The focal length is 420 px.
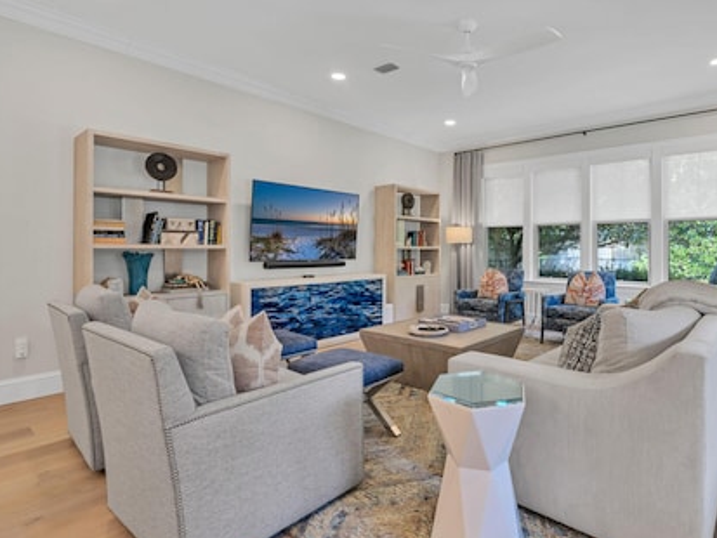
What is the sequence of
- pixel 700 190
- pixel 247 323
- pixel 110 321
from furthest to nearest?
pixel 700 190 > pixel 110 321 > pixel 247 323

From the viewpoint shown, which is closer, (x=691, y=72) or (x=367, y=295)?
(x=691, y=72)

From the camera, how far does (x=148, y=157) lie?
378cm

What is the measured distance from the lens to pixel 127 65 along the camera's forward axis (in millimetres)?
3697

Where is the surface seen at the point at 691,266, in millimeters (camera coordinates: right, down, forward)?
(3836, -30, 4196)

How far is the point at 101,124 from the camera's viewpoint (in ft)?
11.8

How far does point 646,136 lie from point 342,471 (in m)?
4.99

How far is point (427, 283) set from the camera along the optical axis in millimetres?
5815

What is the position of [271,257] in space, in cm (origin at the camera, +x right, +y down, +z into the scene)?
(-85, -13, 460)

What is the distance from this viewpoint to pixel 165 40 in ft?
11.8

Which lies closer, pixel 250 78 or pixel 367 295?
pixel 250 78

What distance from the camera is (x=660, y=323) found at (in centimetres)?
144

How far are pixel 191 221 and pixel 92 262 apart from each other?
30.4 inches

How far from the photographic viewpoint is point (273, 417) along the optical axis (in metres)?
1.57

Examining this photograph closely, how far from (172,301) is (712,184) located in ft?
18.1

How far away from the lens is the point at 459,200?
20.5 ft

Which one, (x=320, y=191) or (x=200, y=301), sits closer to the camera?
(x=200, y=301)

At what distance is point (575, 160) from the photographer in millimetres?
5056

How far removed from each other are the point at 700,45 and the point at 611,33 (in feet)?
2.76

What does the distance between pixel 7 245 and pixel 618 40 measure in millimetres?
4669

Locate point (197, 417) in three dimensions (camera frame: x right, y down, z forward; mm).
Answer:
(-477, 457, 1416)

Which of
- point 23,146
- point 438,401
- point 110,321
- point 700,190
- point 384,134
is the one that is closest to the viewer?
point 438,401

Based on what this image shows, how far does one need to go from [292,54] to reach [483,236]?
3.68 m
